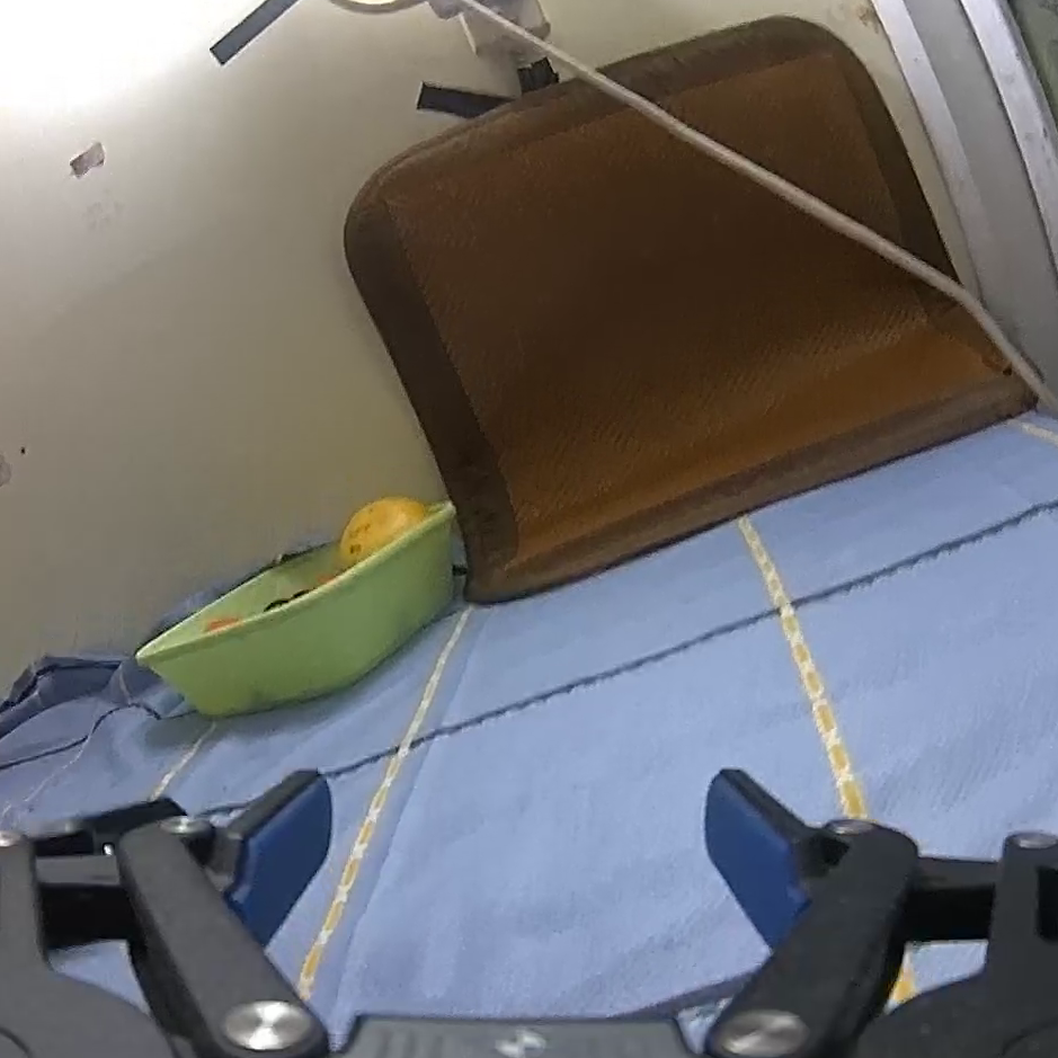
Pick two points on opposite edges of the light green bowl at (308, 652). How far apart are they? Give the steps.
Actual size ≈ 18.0 cm
Edge pixels: (186, 701), (456, 535)
Size in pixels = √((456 - 186)² + (701 - 535)²) = 317 px
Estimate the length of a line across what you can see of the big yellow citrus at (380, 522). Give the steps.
Actual size ≈ 5.4 cm
Edge pixels: (337, 549), (416, 500)
Size in pixels = √((416 - 337)² + (549 - 500)²) = 93 px
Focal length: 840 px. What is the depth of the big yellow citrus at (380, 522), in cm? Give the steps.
Depth = focal length × actual size / size in pixels = 840 × 5.4 / 93 = 48.8 cm
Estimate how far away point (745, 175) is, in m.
0.43
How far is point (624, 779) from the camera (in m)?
0.28
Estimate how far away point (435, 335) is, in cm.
47.1
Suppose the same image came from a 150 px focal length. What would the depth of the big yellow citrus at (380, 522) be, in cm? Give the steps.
Depth = focal length × actual size / size in pixels = 150 × 5.4 / 93 = 8.7 cm
